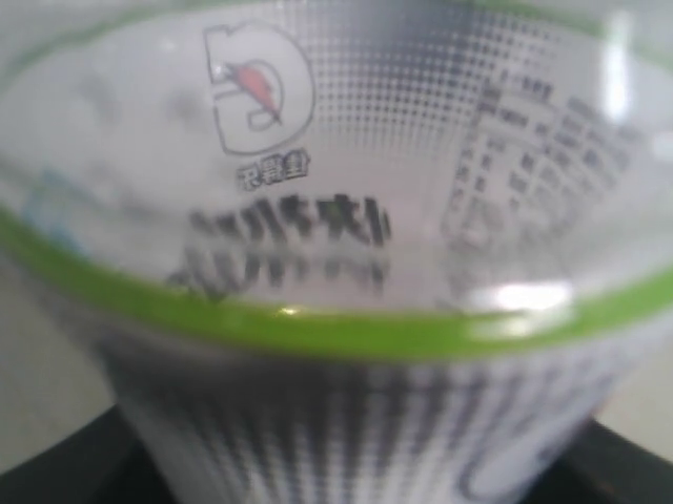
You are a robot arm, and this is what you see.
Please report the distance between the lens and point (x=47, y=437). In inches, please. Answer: 6.8 in.
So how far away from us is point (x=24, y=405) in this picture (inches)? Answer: 7.0 in.
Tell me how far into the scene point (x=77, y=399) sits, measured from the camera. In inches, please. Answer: 7.2 in.
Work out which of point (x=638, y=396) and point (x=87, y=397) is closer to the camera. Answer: Point (x=87, y=397).
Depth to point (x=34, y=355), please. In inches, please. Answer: 7.5 in.
